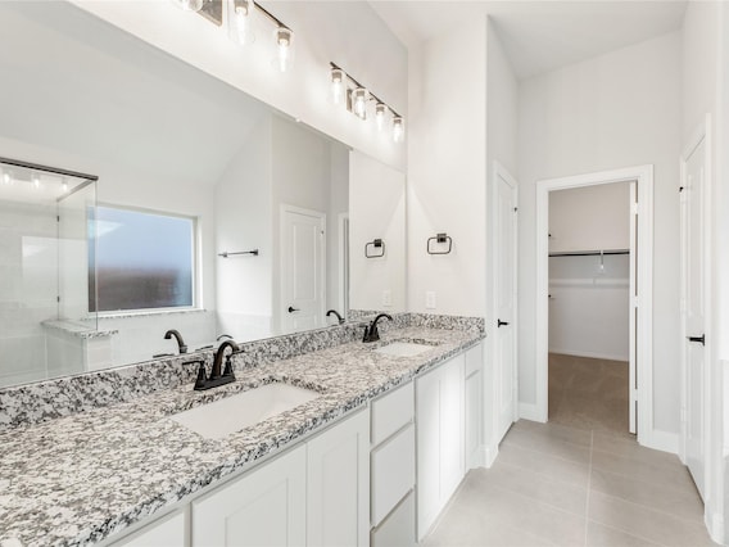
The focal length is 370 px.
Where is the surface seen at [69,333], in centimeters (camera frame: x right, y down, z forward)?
(-88, 18, 105)

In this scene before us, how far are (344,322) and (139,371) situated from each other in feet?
4.00

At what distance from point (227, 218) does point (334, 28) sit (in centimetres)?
140

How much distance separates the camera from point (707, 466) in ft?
6.40

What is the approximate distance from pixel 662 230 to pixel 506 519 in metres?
2.38

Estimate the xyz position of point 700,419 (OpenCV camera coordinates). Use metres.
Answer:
(1.91, 0.83, 2.19)

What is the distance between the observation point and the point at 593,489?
2273mm

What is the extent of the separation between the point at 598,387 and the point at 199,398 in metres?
4.55

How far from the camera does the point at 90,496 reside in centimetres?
65

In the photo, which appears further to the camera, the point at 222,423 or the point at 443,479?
the point at 443,479

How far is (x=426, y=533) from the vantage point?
6.06 ft

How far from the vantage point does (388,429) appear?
147 cm

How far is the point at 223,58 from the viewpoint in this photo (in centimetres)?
146

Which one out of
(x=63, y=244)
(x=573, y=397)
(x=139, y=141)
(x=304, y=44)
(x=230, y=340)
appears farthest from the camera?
(x=573, y=397)

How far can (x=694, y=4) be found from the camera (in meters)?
2.35

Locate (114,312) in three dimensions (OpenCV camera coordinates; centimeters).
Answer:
(-81, 13, 114)

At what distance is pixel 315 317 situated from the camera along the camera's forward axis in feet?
6.47

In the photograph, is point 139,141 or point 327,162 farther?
point 327,162

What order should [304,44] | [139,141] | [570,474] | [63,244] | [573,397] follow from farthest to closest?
[573,397], [570,474], [304,44], [139,141], [63,244]

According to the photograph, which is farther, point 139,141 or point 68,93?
point 139,141

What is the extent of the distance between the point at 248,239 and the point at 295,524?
1.07 m

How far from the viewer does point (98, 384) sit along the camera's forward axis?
106 cm

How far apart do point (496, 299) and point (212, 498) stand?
2329mm
